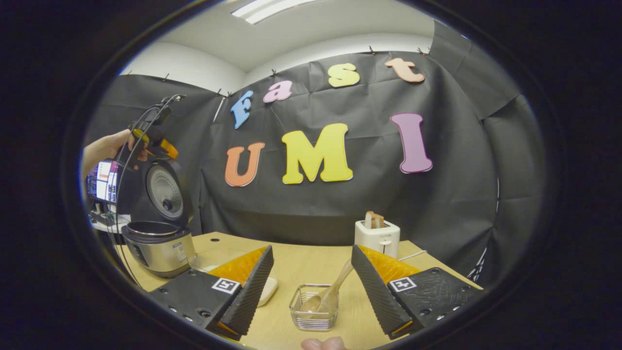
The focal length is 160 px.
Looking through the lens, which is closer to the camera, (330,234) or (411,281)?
(411,281)

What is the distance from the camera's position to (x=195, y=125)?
1.006 m

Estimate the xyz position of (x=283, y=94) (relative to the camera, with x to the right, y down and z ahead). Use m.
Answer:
(-0.180, -0.748, 0.915)

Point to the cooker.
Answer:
[155,245]

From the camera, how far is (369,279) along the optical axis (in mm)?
91

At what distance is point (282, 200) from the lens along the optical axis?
31.47 inches

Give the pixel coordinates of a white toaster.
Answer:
(376, 236)

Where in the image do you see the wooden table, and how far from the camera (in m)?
(311,265), 0.524 m

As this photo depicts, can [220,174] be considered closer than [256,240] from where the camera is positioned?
No

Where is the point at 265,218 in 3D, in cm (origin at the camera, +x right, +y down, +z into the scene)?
(-23.8, 17.3, 83.2)

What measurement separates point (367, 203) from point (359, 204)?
0.112 feet

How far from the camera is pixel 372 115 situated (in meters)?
0.647

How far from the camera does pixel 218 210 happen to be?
3.305 ft

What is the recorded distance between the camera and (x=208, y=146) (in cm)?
114.4

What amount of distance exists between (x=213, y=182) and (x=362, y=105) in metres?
1.122

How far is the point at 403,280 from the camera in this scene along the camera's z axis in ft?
0.217

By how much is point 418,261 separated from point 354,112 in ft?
2.604

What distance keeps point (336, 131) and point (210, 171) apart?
980 millimetres

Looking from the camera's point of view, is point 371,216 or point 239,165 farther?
point 239,165

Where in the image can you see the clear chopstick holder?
(297,313)

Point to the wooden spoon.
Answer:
(330, 294)

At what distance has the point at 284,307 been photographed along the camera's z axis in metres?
0.259
